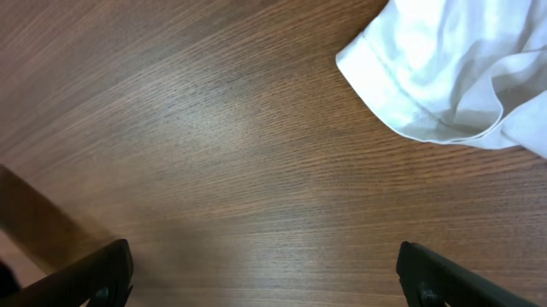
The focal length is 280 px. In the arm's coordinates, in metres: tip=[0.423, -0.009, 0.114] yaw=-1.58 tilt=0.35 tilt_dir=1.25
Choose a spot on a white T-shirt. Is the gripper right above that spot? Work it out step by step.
White T-shirt: at (443, 63)
Where the gripper would land: (327, 149)
Gap right in the picture ≈ 0.063 m
Gap up in the picture ≈ 0.062 m
Picture right, in the arm's axes = (cos(yaw), sin(yaw)) = (cos(-1.58), sin(-1.58)) = (-0.009, -1.000)
Picture up, in the arm's axes = (-sin(yaw), cos(yaw)) = (1.000, -0.009)
Move = gap right · picture right + gap up · picture up = 0.063 · (-0.009, -1.000) + 0.062 · (1.000, -0.009) = (0.061, -0.064) m
Goal = tip + move = (0.423, -0.009) + (0.061, -0.064) = (0.484, -0.073) m
Length of the move = √(0.061² + (-0.064)²) = 0.088 m
Lined up (within 0.02 m)? 0.088 ≥ 0.02, so no
